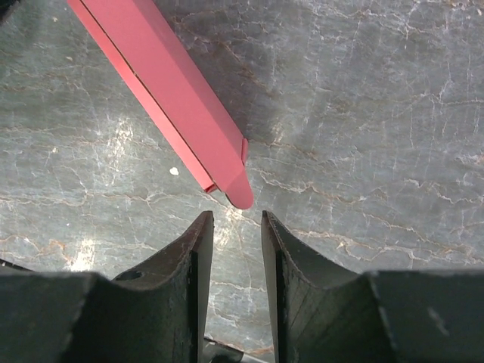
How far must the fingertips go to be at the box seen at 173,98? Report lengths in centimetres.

6.5 centimeters.

